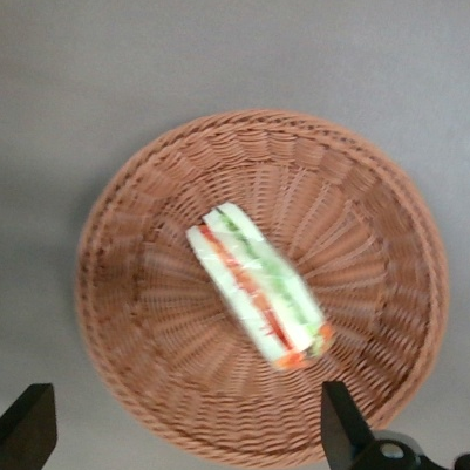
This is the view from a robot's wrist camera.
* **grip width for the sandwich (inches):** 2.0
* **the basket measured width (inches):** 11.4
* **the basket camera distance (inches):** 16.2
